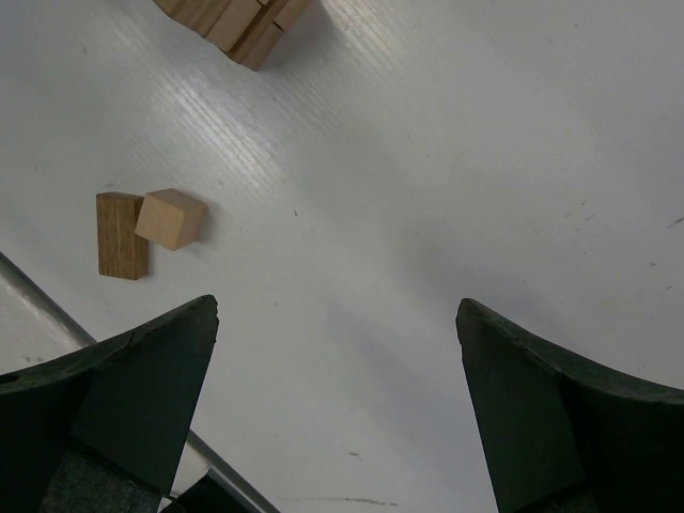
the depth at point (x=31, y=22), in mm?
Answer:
277 mm or so.
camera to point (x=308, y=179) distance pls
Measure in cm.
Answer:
28 cm.
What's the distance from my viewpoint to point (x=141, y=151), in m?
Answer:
Somewhere near 0.29 m.
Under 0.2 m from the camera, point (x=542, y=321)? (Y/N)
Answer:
N
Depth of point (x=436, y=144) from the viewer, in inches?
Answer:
Looks like 10 in.
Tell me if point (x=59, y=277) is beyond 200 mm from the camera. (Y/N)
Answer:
Y
